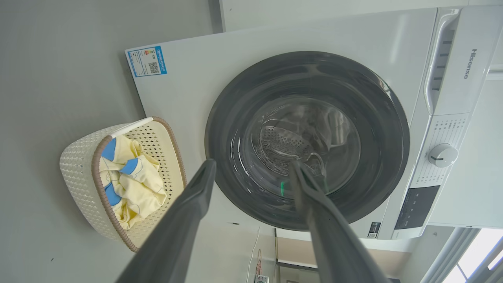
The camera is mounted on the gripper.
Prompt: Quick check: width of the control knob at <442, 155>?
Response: About 6 cm.

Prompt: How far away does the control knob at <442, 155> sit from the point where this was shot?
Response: About 44 cm.

